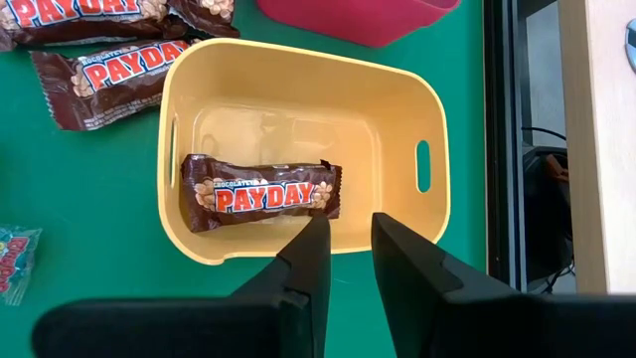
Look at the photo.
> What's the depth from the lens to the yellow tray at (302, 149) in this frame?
8.7 inches.
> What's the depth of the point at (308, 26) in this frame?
8.9 inches.
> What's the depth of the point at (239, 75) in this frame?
6.9 inches.
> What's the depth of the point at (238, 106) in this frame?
8.0 inches.
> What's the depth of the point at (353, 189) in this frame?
9.1 inches.
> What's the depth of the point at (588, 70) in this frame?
12.7 inches.
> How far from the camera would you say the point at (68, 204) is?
6.7 inches.
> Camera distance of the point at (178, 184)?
6.3 inches.
